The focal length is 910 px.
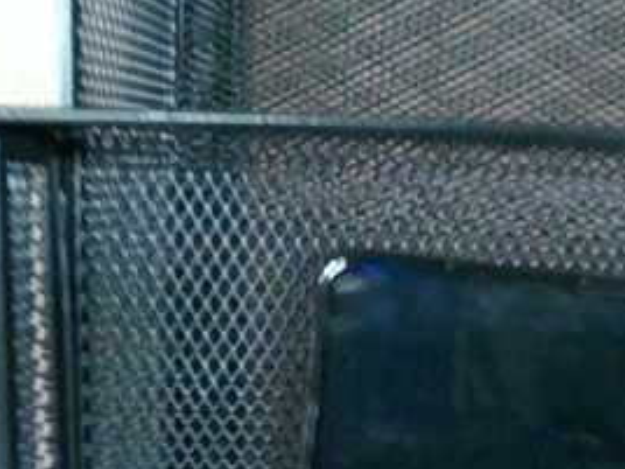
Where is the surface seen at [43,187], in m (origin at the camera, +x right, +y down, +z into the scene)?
(-0.047, -0.008, 0.171)

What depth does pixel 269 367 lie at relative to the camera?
0.20 meters

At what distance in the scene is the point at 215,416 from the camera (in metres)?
0.21

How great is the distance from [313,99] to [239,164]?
122 millimetres

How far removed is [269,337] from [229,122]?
64 millimetres

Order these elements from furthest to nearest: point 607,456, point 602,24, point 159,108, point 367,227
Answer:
point 602,24
point 159,108
point 367,227
point 607,456

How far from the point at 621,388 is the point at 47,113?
0.363 ft

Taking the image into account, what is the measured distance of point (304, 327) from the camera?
0.19 m

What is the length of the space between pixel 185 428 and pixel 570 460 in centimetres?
9.0

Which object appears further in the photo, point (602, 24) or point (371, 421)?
point (602, 24)

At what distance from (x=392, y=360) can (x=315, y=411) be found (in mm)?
18

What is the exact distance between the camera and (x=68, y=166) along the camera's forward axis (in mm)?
173

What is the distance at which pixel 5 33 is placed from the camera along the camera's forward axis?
0.32 meters

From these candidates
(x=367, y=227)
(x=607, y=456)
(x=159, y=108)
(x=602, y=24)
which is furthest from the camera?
(x=602, y=24)

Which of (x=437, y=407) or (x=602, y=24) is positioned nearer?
(x=437, y=407)

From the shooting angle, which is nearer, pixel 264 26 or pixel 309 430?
pixel 309 430

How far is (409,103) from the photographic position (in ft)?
0.98

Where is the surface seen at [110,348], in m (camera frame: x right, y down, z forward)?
(-0.041, 0.024, 0.193)

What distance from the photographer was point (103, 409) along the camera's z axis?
0.631 feet

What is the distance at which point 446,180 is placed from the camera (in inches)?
7.23

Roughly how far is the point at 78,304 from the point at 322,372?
1.94 inches

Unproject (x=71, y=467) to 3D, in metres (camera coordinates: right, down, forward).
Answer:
(-0.047, 0.046, 0.183)

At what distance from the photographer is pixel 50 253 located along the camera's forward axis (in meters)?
0.17
